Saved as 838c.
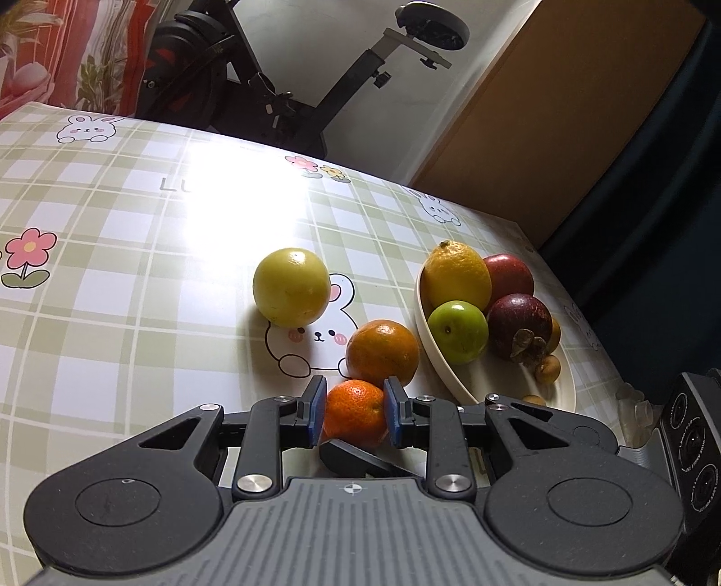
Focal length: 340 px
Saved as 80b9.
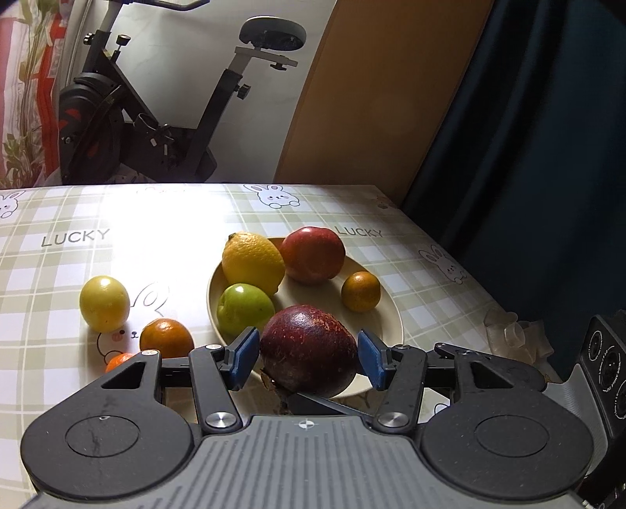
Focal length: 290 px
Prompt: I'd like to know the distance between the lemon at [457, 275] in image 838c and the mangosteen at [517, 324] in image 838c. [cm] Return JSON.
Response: {"estimate_cm": 6.2}

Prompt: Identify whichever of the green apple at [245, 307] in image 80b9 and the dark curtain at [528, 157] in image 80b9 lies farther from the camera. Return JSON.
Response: {"estimate": "dark curtain"}

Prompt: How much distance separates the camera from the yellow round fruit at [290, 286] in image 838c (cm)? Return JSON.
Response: {"estimate_cm": 17.6}

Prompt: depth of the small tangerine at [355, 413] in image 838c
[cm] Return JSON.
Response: {"estimate_cm": 15.2}

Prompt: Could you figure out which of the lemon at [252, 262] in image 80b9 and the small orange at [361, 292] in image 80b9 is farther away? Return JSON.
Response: {"estimate": "small orange"}

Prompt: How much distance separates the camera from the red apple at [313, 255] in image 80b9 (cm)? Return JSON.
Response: {"estimate_cm": 29.2}

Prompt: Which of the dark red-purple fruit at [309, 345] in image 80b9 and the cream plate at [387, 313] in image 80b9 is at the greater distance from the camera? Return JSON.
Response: {"estimate": "cream plate"}

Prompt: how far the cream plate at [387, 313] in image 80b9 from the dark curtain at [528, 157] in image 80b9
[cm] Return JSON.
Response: {"estimate_cm": 40.9}

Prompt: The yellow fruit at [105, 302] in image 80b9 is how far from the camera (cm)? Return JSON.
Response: {"estimate_cm": 18.3}

